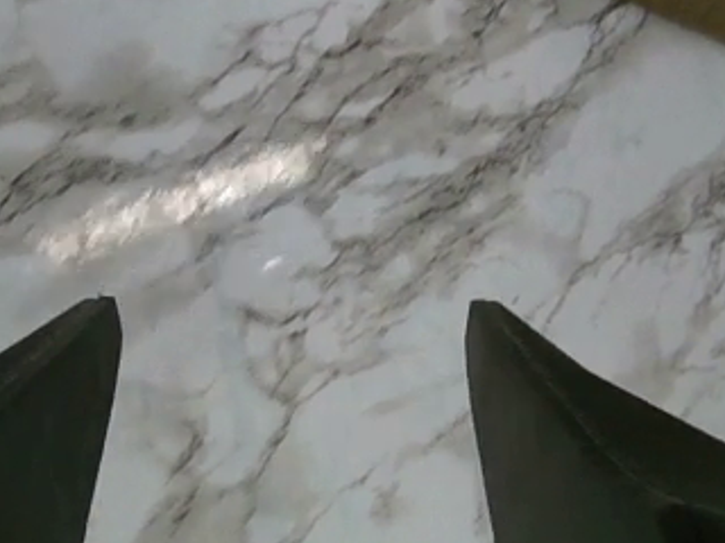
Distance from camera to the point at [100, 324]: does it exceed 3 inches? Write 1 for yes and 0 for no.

1

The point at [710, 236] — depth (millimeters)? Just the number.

437

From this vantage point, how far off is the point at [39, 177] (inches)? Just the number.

9.5

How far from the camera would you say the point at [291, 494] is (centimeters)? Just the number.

32.7

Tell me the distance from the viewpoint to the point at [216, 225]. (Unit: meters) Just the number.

0.278

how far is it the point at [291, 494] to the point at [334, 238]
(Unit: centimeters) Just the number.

9.6

